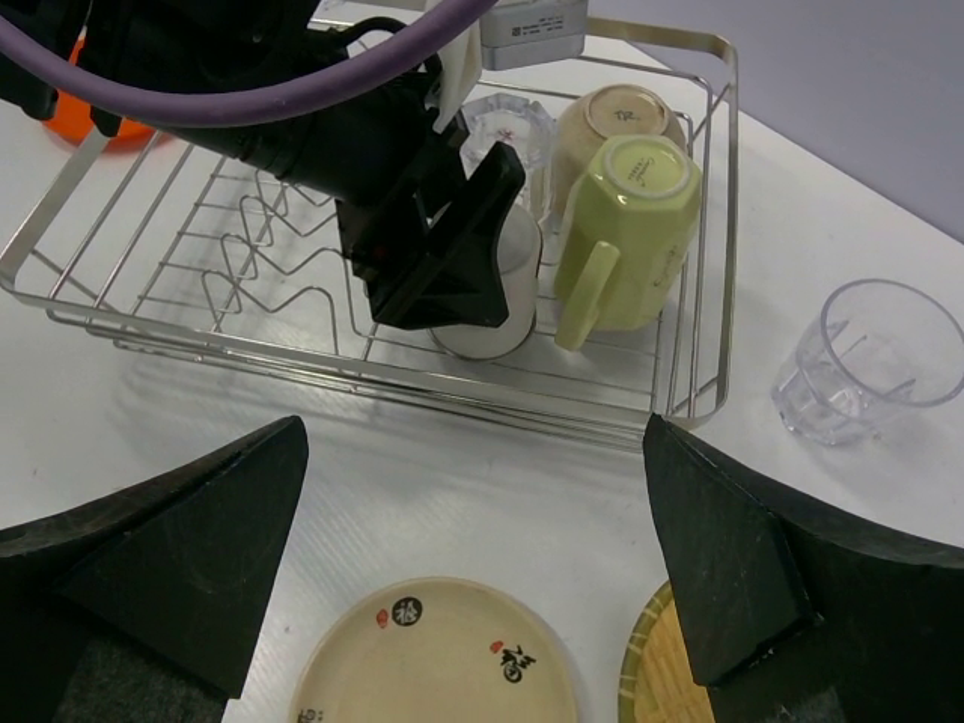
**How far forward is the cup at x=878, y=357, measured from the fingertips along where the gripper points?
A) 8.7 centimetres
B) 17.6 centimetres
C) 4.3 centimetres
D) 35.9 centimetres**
B

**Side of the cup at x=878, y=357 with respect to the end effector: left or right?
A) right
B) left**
A

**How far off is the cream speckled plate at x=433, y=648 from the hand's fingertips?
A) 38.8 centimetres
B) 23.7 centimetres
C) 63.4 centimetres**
B

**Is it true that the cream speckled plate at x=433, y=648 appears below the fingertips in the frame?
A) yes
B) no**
A

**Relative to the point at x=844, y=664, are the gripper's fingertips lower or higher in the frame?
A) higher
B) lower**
A

